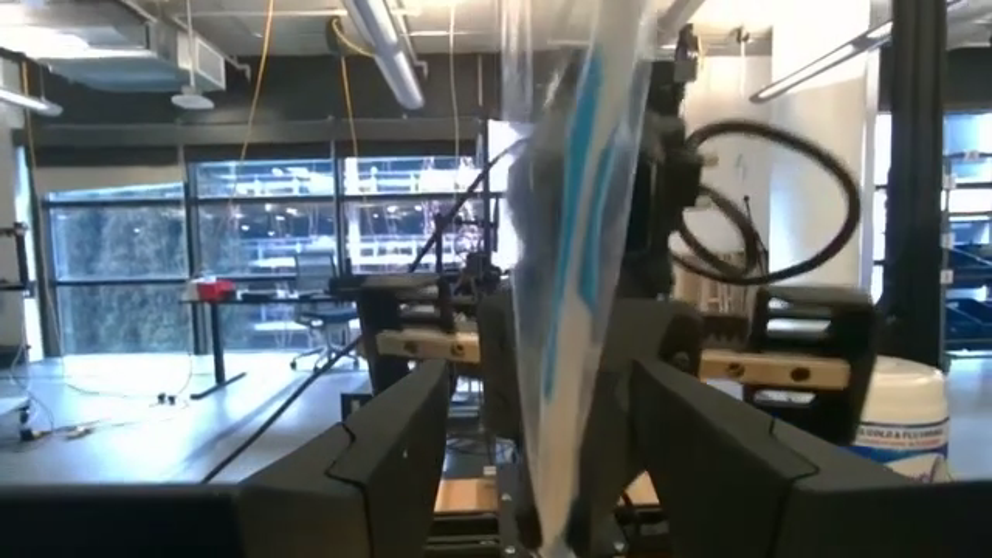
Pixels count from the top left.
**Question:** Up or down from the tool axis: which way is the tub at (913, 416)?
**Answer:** down

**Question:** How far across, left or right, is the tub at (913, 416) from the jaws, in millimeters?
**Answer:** right: 294 millimetres

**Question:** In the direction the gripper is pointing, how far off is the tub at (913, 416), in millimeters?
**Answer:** 215 millimetres

